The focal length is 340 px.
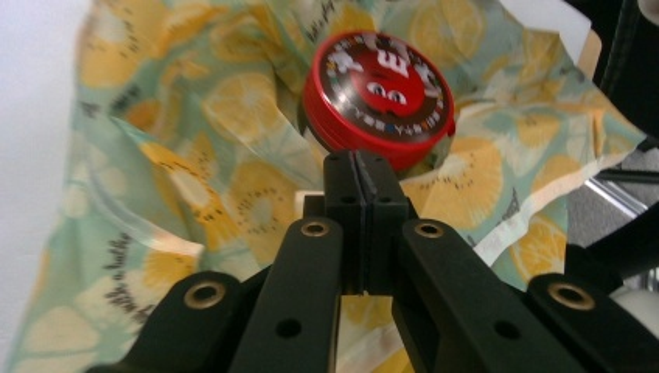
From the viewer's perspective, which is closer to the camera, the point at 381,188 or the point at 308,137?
the point at 381,188

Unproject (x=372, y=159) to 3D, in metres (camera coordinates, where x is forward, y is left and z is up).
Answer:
(0.103, -0.013, 0.008)

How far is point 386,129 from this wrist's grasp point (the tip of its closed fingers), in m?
0.03

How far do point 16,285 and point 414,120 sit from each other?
0.17 metres

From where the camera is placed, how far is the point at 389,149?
128 mm

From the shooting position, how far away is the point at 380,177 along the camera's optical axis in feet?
0.30

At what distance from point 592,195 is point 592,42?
1.22m

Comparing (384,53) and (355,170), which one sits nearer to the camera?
(355,170)

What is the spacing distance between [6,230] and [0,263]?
0.01 meters

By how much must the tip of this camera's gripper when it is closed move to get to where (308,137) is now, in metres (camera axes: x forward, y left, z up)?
(0.032, 0.013, 0.016)

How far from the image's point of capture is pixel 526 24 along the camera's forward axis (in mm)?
357

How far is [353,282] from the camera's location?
3.43 inches

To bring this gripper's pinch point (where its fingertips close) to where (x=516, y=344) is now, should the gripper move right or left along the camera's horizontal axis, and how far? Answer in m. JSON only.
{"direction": "right", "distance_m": 0.021}

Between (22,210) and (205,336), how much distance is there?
0.15m

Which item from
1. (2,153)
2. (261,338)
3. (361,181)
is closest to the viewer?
(261,338)

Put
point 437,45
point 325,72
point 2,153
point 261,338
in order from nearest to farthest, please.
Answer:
point 261,338 < point 325,72 < point 2,153 < point 437,45

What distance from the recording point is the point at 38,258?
0.466 feet

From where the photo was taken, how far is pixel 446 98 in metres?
0.15

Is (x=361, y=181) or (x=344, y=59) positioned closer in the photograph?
(x=361, y=181)

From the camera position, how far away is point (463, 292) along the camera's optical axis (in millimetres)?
56

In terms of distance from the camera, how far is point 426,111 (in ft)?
0.45

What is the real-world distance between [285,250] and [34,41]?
8.59 inches

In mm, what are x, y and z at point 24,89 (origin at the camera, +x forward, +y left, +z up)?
(173, 158, 50)

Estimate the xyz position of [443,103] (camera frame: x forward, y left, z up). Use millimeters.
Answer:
(144, -49, 36)

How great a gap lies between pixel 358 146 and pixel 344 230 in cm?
5.4

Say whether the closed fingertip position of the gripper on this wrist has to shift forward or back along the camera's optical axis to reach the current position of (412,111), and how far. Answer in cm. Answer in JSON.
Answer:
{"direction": "forward", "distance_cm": 2.7}

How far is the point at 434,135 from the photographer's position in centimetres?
13.5
